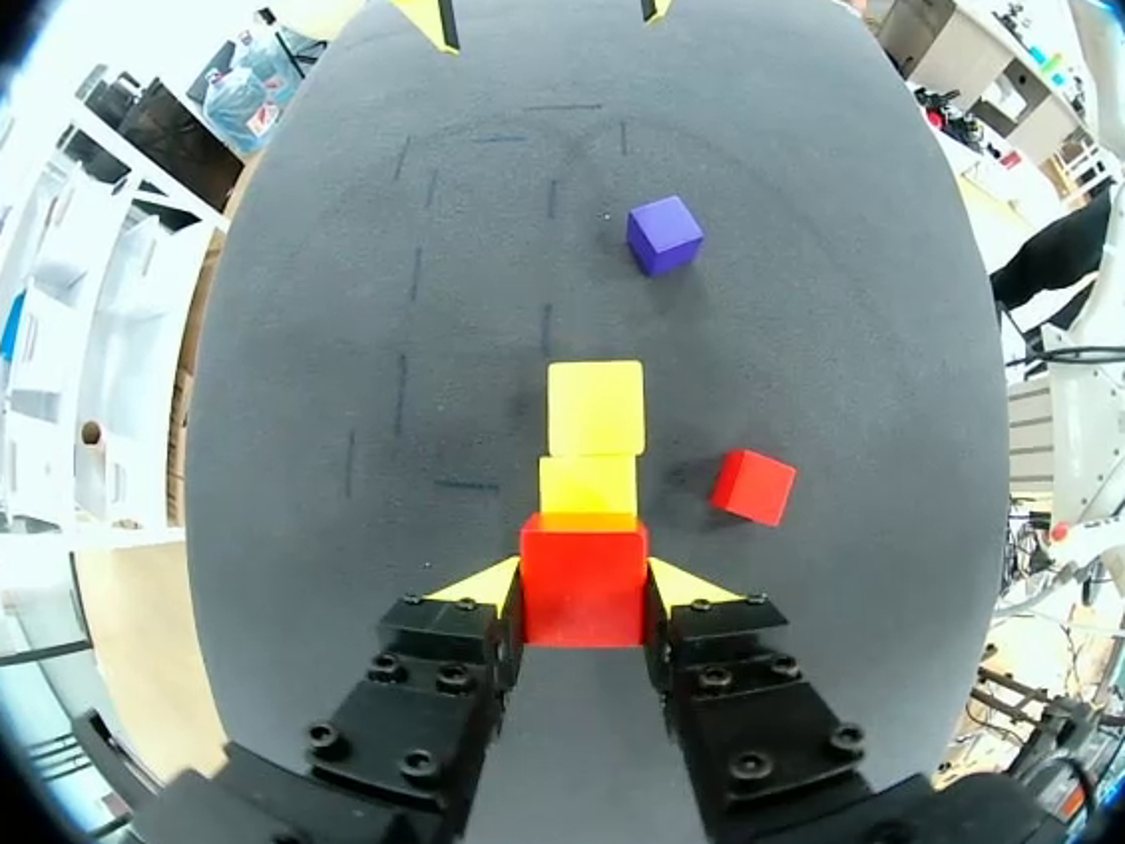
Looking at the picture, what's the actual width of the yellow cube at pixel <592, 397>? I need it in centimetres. 3.0 cm, roughly.
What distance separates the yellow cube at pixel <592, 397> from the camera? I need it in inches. I'd estimate 5.3 in.
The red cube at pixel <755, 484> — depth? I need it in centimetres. 18.8 cm from the camera.
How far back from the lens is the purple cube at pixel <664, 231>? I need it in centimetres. Somewhere near 20.7 cm.
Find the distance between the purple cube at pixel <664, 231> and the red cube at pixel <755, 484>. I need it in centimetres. Best guess: 13.8 cm.
